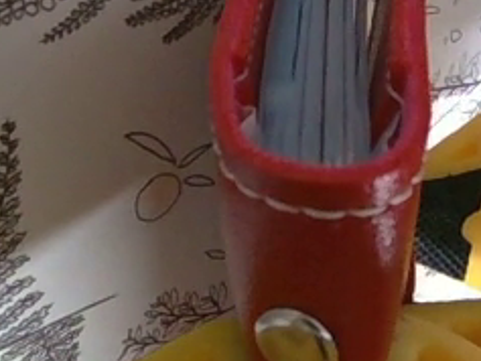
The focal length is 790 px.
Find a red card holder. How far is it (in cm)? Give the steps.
Pixel: (315, 236)
Endpoints: (222, 227), (413, 227)
Size in pixels = 413 - 222 = 191 px
Actual size ≈ 1.4 cm
Depth = focal length * actual size / size in pixels = 790 * 1.4 / 191 = 5.8 cm
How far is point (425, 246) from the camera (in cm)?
13.7
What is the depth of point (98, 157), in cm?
10.7
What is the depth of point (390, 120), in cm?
6.6
